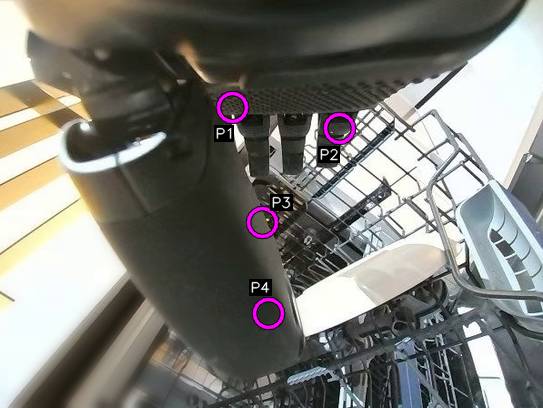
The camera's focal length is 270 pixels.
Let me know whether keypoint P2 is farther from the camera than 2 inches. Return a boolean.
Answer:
True
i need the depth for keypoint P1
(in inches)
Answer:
3.1 inches.
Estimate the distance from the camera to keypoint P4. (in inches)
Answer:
3.3 inches.
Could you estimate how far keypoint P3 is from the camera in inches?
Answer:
3.0 inches.
